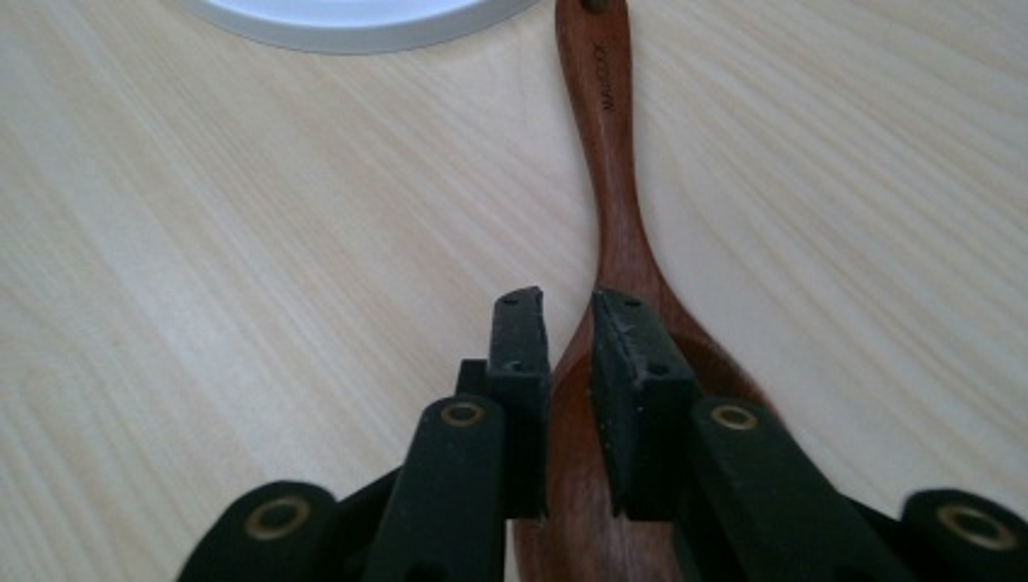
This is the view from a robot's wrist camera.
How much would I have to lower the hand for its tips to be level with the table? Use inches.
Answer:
1.8 inches.
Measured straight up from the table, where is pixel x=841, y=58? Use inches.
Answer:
0.0 inches.
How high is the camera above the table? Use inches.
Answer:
6.1 inches.
